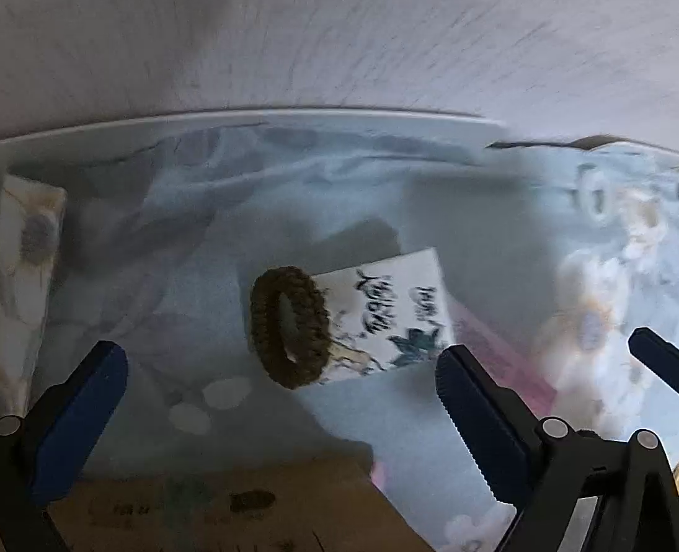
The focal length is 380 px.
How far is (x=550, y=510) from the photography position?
50 mm

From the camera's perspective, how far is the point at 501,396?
83 millimetres

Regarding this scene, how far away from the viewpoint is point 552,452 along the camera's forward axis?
0.209 ft

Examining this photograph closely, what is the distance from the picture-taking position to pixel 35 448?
0.05 metres

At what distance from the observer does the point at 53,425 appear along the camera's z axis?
0.198 ft

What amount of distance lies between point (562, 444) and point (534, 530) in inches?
0.98

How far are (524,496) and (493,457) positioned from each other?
0.01 meters

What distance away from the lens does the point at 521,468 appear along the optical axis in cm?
6.3

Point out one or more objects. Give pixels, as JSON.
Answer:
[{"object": "cardboard box", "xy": [246, 534]}, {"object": "dark brown hair tie", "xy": [291, 335]}, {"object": "white printed packet", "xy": [392, 320]}]

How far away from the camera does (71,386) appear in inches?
2.93

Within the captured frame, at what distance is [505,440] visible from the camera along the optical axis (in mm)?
71

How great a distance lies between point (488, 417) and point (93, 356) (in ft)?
0.34

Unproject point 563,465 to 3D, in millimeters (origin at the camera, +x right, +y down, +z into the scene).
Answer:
(46, 37, 60)

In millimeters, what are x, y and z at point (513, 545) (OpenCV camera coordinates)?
(30, 42, 45)
